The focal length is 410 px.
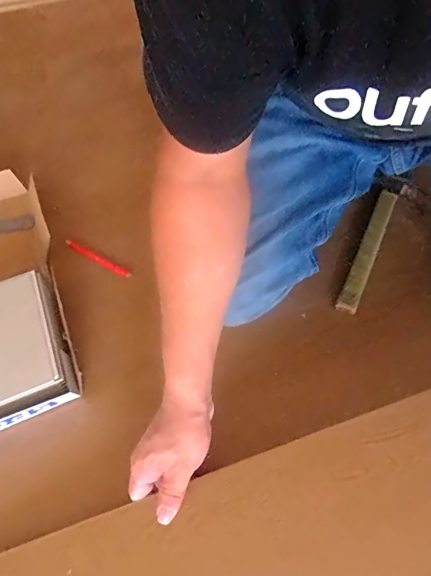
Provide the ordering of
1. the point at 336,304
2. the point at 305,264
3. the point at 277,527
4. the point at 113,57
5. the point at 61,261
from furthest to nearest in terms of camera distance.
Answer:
the point at 113,57 → the point at 61,261 → the point at 336,304 → the point at 305,264 → the point at 277,527

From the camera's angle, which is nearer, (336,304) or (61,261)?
(336,304)

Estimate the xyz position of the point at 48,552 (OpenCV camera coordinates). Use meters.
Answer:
(-0.169, 0.267, 0.419)

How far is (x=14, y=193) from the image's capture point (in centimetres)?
77.1

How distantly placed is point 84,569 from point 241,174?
426mm

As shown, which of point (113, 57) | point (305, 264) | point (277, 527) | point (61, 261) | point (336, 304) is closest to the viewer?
point (277, 527)

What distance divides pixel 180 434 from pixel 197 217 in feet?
0.705

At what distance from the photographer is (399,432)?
43.5 centimetres

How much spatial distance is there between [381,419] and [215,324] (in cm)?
20.4

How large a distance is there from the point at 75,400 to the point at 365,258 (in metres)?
0.463

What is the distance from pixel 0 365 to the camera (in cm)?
58.7

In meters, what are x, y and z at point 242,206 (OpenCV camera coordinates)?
(0.028, -0.087, 0.442)

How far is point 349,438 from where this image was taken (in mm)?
435

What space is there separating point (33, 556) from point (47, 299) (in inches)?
11.91

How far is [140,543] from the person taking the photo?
16.32 inches

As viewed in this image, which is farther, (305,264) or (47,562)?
(305,264)

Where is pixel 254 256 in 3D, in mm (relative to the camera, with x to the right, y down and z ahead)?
(45, -36, 478)

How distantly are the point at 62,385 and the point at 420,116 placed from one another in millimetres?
456

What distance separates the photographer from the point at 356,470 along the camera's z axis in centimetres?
42.0

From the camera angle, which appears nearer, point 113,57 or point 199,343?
point 199,343

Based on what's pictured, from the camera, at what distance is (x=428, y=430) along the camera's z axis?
43.1 cm

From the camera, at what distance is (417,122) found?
0.279 m

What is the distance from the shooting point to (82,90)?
93.8cm
